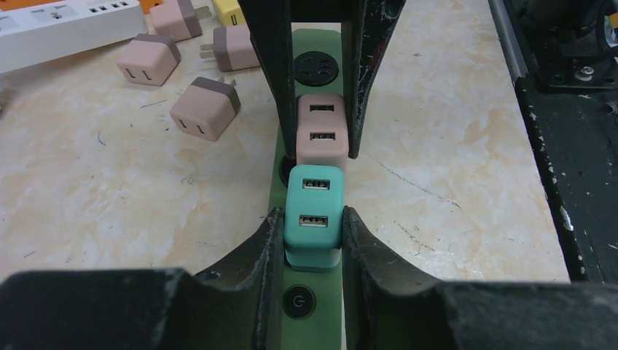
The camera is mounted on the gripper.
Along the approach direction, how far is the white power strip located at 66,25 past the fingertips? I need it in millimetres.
About 222 mm
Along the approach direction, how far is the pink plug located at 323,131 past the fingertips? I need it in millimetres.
About 35 mm
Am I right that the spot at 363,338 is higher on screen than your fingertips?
No
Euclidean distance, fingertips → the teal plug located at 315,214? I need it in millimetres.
About 13 mm
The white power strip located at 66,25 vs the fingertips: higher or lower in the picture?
Higher
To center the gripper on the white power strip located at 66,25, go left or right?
Left
